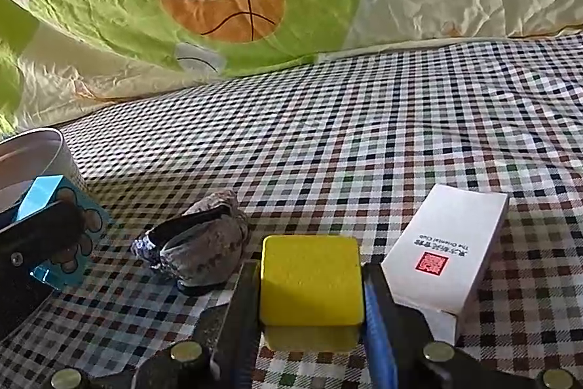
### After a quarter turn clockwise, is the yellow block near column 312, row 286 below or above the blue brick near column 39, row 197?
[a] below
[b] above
[a]

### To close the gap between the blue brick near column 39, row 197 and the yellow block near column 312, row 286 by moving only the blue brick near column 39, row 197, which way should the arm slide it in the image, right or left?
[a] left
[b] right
[b]

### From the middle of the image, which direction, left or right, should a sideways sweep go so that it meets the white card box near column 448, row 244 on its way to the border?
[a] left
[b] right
[b]

